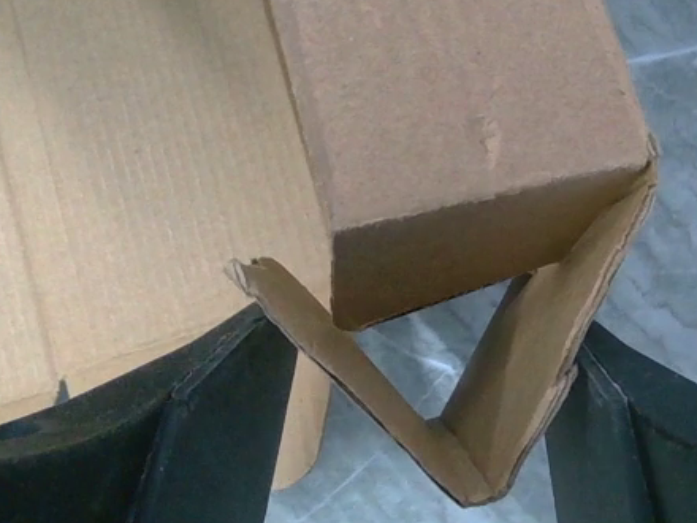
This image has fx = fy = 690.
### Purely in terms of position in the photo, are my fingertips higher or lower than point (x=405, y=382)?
higher

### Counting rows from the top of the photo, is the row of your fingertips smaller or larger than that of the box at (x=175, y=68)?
larger

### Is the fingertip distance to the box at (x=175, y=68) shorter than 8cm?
no

